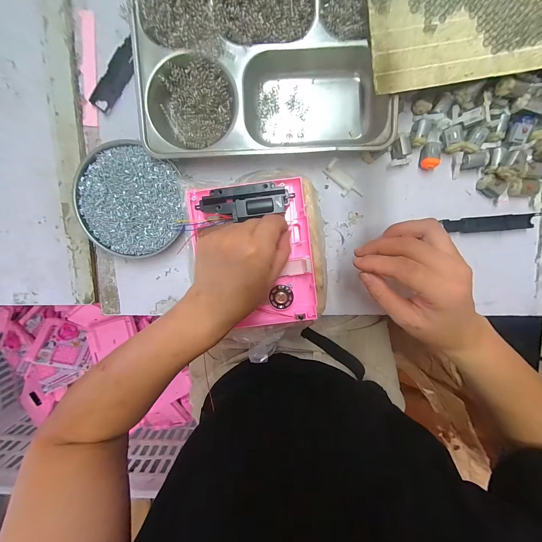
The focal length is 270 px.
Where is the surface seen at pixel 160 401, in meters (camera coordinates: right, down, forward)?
(-0.336, 0.396, 0.806)

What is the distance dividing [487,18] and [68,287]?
560 mm

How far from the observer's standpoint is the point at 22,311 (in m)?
0.865

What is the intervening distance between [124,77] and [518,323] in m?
0.727

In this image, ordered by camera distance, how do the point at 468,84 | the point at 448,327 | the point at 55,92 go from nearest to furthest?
the point at 448,327 < the point at 468,84 < the point at 55,92

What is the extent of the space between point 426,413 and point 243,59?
695 millimetres

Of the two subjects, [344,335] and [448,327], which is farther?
[344,335]

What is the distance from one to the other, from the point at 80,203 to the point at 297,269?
0.274 meters

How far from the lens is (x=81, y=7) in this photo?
1.010 feet

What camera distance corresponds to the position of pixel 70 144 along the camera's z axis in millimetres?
328

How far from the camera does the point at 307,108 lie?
0.320 m

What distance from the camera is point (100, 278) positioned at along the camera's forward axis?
35.7cm

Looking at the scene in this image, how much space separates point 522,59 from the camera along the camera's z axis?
267 mm

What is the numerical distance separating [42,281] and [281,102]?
38.3 cm

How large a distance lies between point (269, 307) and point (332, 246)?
0.376 ft

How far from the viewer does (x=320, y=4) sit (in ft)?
0.915

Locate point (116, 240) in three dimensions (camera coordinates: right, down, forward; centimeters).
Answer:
(-18.9, -3.7, 32.6)

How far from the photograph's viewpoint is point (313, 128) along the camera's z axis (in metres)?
0.325

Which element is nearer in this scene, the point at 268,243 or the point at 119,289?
the point at 268,243

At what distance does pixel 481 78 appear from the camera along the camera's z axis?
0.903 ft

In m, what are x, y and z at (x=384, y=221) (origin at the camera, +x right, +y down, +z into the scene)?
(0.144, -0.063, 0.338)

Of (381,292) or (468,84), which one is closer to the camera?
(381,292)

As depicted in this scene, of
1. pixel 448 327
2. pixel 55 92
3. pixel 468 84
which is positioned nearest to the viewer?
pixel 448 327
